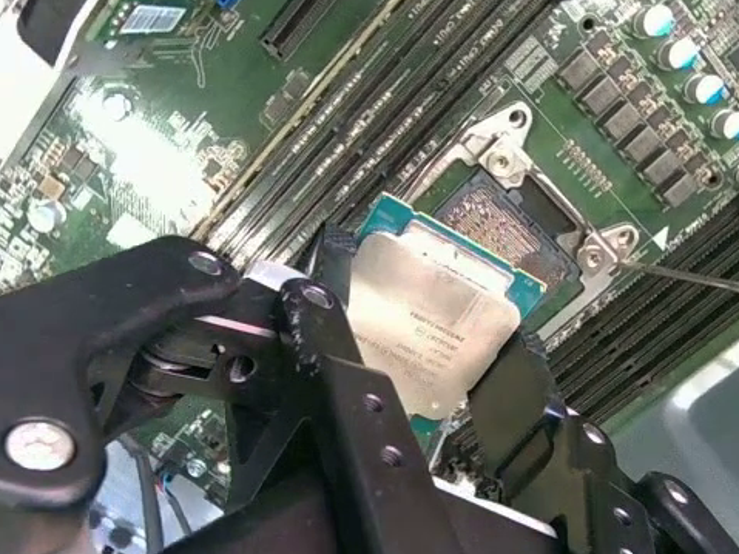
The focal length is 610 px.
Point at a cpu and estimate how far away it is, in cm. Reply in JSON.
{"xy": [432, 337], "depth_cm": 14.9}
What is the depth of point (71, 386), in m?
0.070
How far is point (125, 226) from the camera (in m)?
0.208
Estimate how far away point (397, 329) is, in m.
0.148
